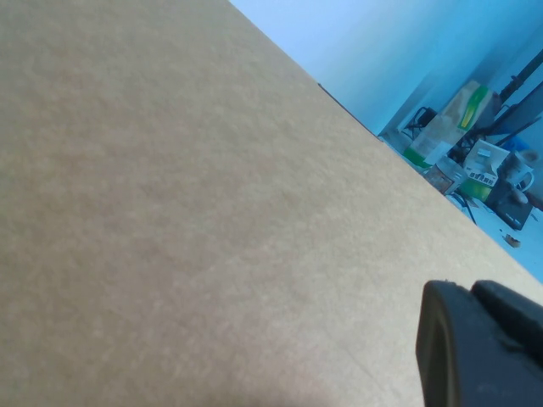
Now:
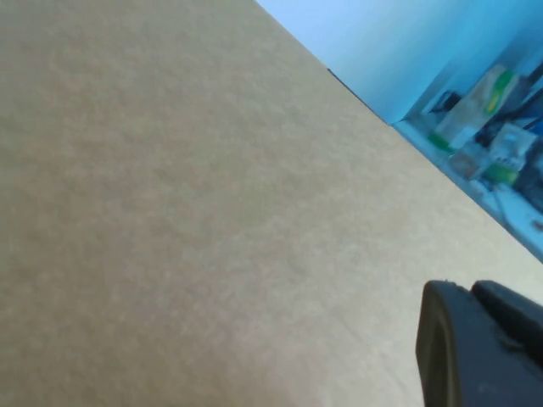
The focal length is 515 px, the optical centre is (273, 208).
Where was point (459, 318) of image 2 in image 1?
on the gripper
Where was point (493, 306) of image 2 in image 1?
on the gripper
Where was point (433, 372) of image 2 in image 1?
on the gripper
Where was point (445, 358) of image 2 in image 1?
on the gripper
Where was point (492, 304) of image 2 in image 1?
on the gripper
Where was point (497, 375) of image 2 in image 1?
on the gripper
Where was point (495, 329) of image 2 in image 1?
on the gripper
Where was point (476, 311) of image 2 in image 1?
on the gripper
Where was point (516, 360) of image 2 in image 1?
on the gripper
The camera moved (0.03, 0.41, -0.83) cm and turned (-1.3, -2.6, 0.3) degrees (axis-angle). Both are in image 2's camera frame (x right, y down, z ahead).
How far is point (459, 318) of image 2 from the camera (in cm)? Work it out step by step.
In image 1: it moves with the camera, so can't triangulate
Depth by eye ≈ 9.8 cm
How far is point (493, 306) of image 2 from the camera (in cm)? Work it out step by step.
In image 1: it moves with the camera, so can't triangulate
Depth by eye ≈ 10.4 cm
